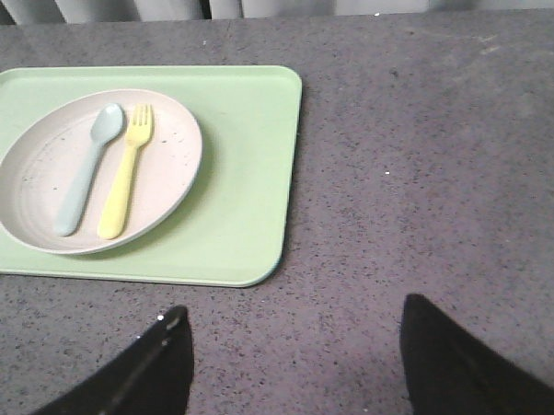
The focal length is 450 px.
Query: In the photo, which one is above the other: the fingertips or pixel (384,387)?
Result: the fingertips
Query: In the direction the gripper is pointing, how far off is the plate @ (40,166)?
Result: 13.8 in
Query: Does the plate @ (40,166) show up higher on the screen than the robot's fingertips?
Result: yes
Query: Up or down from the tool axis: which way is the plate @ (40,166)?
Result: down
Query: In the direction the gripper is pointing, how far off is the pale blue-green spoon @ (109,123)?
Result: 15.0 in
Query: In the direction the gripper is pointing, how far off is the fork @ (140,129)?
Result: 14.8 in
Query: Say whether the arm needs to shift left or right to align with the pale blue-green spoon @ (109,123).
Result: left
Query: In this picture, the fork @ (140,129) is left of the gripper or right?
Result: left
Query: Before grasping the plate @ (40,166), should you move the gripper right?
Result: no
